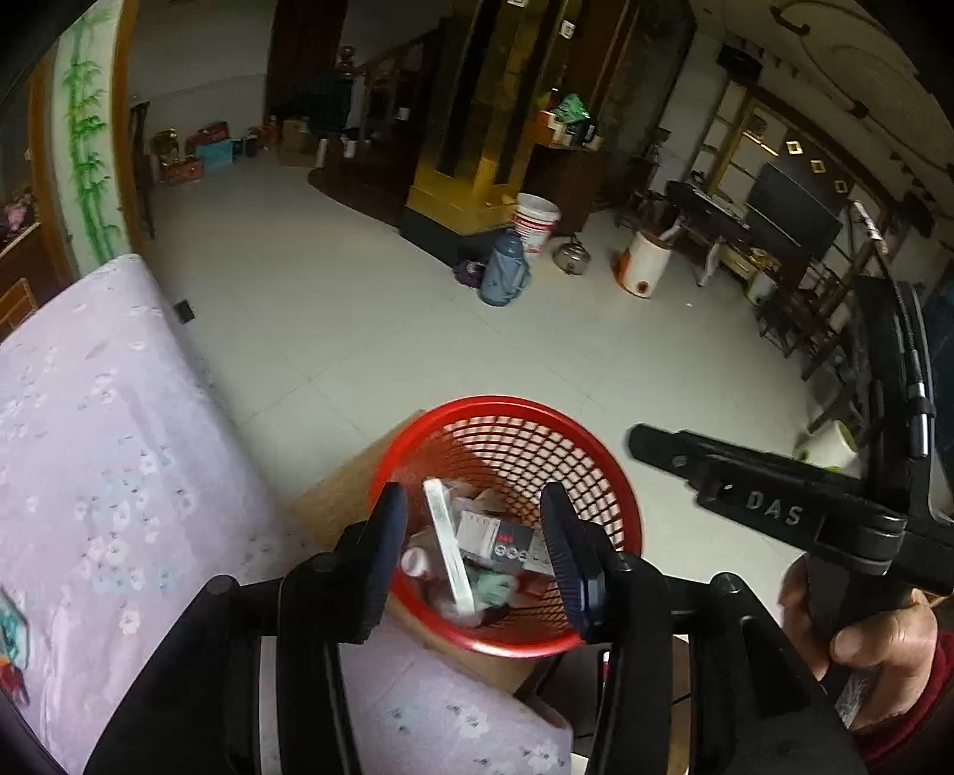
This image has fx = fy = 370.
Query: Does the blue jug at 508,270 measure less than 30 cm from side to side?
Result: yes
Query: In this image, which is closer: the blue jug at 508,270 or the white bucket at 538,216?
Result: blue jug
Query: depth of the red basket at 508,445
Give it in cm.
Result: 34
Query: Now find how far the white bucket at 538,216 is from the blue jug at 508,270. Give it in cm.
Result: 65
